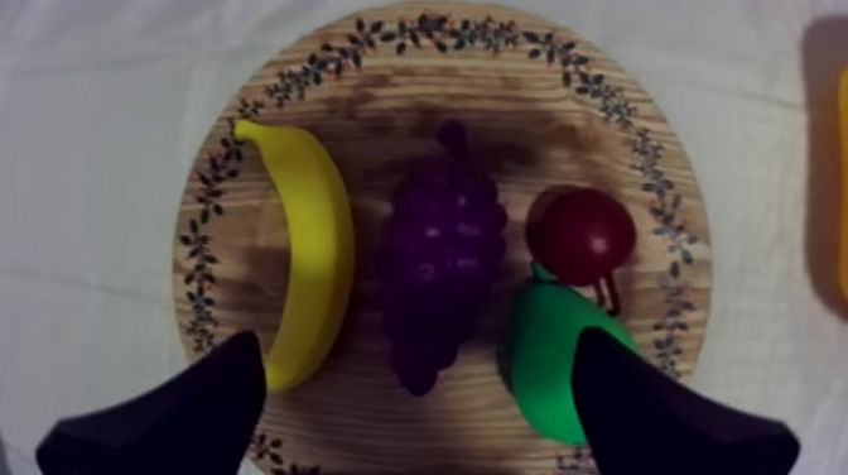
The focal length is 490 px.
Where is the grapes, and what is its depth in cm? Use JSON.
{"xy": [439, 284], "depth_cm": 20.4}
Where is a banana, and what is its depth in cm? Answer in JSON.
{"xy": [311, 259], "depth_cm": 22.6}
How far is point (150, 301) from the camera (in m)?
0.272
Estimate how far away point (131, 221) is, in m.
0.273
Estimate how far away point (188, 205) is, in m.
0.262
